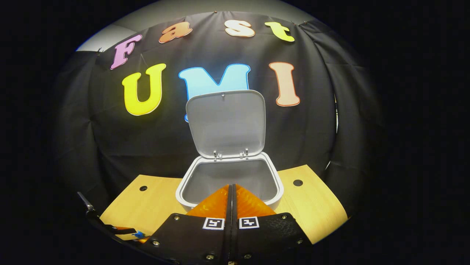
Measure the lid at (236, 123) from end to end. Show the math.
Physical size ≈ 18.8 cm
Edges: (190, 128), (265, 120)
Apparent size = √((265 - 190)² + (128 - 120)²) = 75 px
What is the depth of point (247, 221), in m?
0.06
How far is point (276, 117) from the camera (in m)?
0.58
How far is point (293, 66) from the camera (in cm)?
49.8
